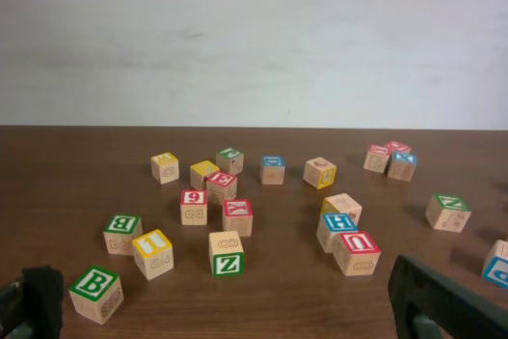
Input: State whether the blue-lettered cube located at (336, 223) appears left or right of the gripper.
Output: Right.
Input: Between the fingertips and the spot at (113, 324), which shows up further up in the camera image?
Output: The fingertips.
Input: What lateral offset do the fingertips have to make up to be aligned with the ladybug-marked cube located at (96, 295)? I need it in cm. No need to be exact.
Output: Left: 10 cm.
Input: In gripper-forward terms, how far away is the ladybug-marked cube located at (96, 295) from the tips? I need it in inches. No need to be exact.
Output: Roughly 4 in.
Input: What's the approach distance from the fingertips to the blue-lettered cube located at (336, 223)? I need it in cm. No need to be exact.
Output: Roughly 20 cm.
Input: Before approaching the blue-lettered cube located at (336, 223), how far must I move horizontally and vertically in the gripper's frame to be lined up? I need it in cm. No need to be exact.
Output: Right: 13 cm and down: 12 cm.
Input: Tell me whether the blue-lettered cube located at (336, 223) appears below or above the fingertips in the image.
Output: Above.
